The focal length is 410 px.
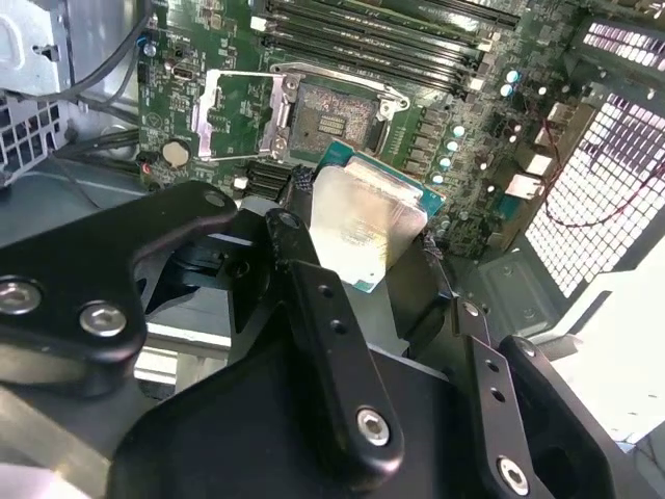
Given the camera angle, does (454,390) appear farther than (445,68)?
No

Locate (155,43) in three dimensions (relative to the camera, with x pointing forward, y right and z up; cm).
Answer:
(28.0, -12.0, 14.0)

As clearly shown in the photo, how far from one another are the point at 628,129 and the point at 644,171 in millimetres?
33

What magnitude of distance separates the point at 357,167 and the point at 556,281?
0.666 ft

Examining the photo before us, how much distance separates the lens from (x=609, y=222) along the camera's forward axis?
236 millimetres

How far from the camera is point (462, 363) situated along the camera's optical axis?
0.093m

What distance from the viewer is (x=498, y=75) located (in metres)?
0.286

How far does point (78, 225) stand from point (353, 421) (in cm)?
5.9

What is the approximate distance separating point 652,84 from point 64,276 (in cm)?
26.6

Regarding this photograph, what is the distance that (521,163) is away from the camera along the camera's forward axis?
307 millimetres

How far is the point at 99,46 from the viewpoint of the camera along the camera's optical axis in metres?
0.294

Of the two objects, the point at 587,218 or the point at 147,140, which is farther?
the point at 147,140

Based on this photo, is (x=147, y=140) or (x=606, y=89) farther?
(x=147, y=140)

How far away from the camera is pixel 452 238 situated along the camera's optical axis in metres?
0.368

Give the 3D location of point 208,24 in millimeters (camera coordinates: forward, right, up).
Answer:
(273, -82, 149)

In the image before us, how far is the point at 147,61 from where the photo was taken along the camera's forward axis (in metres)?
0.287

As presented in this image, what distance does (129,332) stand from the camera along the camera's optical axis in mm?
61
